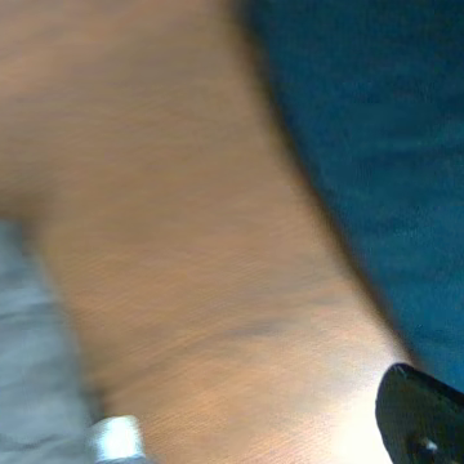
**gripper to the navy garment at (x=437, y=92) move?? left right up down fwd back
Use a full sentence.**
For the tool tip to get to the navy garment, move it 19.1cm to the right, 3.6cm up and 25.9cm forward.

